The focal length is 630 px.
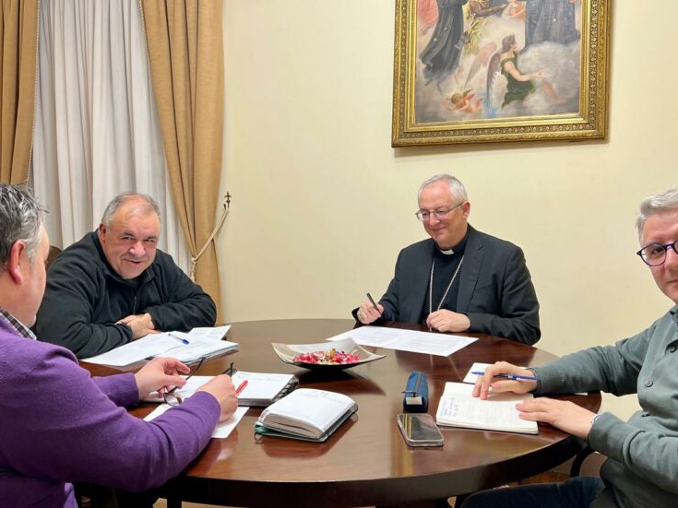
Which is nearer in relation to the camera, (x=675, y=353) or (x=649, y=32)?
(x=675, y=353)

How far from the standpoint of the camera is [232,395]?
1316mm

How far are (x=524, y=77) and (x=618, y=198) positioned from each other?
695 mm

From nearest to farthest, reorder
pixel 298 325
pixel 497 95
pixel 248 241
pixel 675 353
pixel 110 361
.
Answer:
1. pixel 675 353
2. pixel 110 361
3. pixel 298 325
4. pixel 497 95
5. pixel 248 241

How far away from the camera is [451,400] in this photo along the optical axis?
1.45 m

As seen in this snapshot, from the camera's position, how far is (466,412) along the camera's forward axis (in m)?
1.37

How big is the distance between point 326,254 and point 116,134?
1.49m

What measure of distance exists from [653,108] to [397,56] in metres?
1.22

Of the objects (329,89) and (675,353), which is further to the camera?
(329,89)

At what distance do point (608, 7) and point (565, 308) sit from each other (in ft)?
4.41

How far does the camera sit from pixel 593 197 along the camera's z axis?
2899 mm

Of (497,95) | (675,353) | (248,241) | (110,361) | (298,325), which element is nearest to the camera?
(675,353)

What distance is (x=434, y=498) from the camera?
3.59 ft

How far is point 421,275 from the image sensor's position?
2.78m

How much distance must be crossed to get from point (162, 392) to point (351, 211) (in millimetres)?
2150

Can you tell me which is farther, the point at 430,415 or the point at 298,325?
the point at 298,325

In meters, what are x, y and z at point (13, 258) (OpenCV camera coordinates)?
(-0.55, 0.01, 1.04)

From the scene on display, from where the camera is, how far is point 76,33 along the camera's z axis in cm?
384

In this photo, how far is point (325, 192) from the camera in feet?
11.6

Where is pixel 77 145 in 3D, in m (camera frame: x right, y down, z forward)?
(-1.63, -0.68, 3.88)

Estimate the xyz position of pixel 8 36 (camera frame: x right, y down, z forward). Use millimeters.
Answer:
(-2021, -1332, 3792)

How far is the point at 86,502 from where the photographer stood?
2.63m

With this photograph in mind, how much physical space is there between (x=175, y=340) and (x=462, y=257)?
1.27 meters
